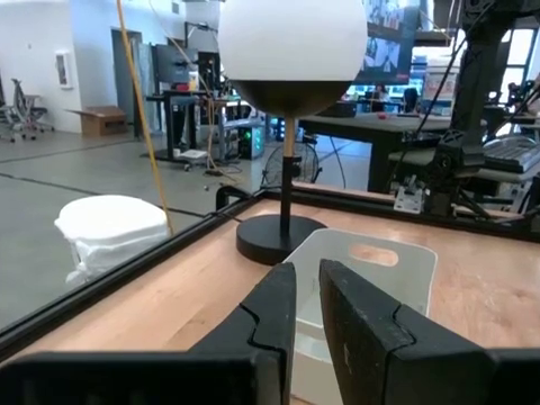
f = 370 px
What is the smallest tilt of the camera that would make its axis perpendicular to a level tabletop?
Approximately 70 degrees.
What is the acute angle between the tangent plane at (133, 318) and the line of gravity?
Approximately 90 degrees.
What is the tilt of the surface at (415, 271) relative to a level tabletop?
Approximately 80 degrees.
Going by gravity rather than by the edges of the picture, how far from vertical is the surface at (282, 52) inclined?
Approximately 8 degrees.
